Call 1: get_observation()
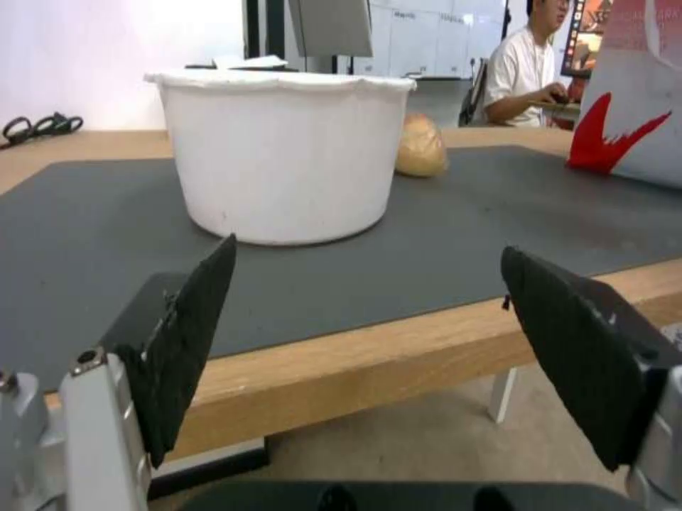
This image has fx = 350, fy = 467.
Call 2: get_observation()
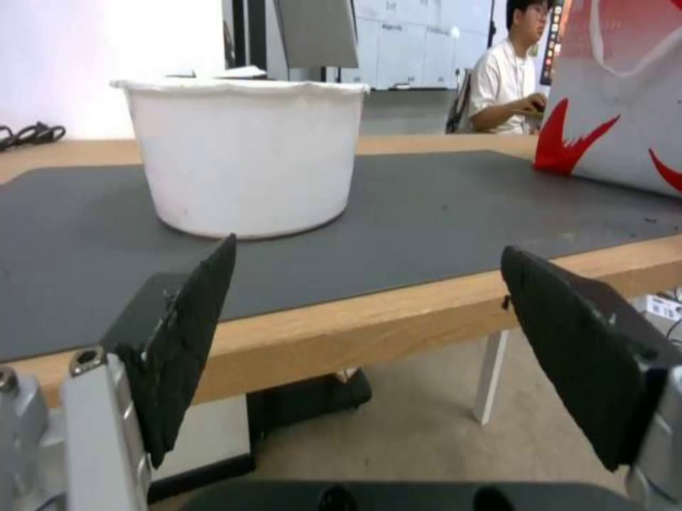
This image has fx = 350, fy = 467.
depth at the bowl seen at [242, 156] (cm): 25.9
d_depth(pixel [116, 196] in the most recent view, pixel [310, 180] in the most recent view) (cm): 8.5
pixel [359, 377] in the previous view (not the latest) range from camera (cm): 17.5
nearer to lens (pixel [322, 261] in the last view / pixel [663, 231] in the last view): pixel [322, 261] in the last view
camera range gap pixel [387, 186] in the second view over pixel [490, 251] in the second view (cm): 15.9
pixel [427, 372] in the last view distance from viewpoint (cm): 145.0
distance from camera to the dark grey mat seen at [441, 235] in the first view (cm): 30.7
